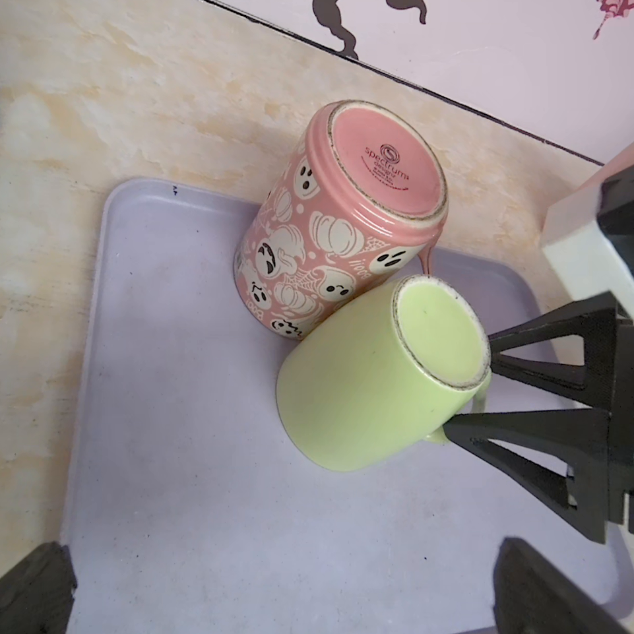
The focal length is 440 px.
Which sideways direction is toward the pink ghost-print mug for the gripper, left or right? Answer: right
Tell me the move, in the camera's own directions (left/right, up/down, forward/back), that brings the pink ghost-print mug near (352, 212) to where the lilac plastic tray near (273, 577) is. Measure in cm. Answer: 3.7 centimeters to the left / 17.0 centimeters down / 2.1 centimeters forward
